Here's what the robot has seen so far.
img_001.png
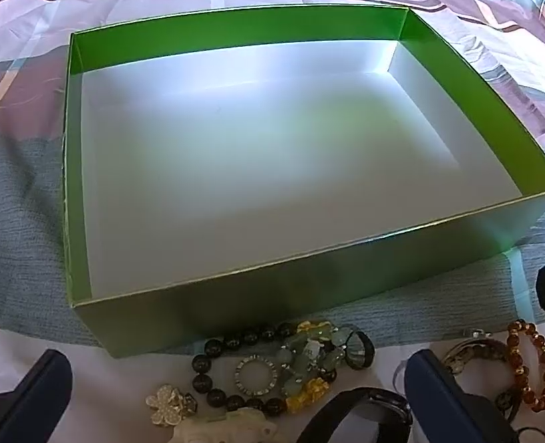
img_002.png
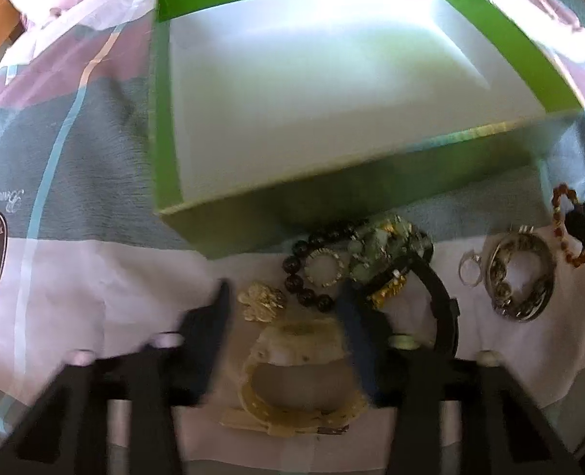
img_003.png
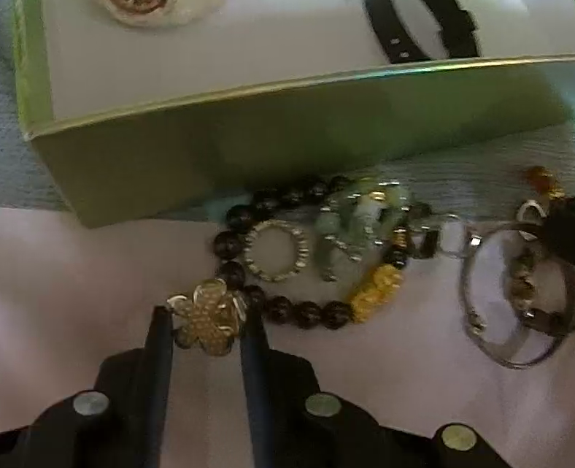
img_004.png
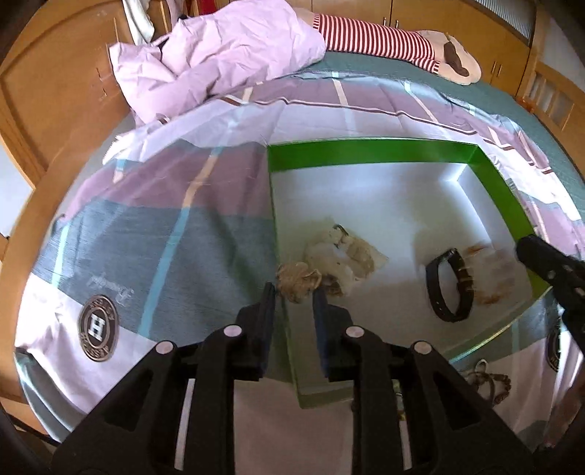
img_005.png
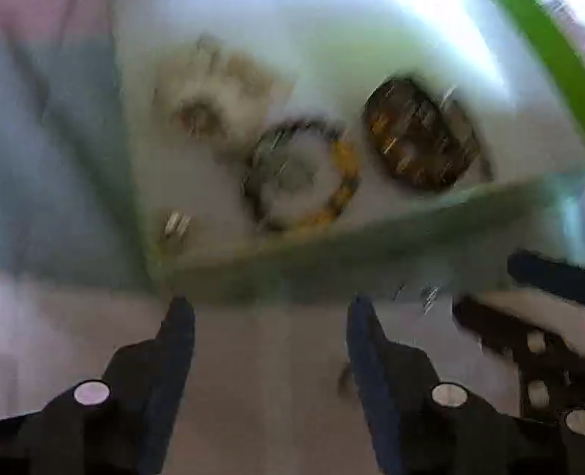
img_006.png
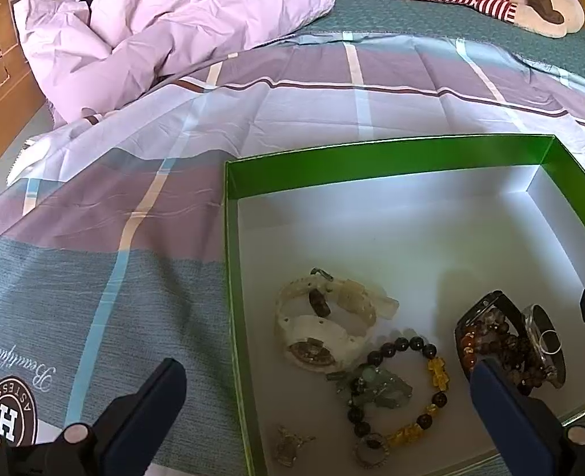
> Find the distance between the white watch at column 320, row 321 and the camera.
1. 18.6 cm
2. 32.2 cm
1
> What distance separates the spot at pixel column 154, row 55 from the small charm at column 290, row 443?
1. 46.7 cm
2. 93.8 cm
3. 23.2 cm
1
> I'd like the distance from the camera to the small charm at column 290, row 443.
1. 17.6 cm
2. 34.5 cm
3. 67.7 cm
1
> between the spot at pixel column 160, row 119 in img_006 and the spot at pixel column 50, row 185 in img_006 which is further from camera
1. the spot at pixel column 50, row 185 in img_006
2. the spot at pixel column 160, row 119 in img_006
2
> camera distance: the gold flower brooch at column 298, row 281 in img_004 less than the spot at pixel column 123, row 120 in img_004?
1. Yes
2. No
1
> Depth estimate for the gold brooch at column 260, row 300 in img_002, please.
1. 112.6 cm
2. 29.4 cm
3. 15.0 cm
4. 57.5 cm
3
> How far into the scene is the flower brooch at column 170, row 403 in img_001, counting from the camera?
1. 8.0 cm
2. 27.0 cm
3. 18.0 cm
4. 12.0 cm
3
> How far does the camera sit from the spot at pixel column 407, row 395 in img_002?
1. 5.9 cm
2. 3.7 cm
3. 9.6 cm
1
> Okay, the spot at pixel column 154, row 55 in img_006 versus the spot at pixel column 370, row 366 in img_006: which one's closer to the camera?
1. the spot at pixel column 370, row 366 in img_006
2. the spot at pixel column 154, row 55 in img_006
1
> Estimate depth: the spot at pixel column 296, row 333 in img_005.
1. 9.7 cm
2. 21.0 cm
2
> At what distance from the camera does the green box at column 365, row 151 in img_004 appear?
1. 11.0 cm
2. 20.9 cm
2
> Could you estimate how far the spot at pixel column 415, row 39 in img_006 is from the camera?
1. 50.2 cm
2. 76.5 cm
1
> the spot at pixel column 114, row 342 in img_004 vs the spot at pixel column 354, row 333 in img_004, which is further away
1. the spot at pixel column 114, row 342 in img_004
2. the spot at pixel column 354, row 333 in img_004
1
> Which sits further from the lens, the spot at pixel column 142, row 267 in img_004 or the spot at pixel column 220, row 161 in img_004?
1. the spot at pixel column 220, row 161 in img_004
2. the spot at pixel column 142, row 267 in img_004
1
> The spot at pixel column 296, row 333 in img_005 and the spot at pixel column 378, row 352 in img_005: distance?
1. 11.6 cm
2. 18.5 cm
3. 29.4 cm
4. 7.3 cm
1
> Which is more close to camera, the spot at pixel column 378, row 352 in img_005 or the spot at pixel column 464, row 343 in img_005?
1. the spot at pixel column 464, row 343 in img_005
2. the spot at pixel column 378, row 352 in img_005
2
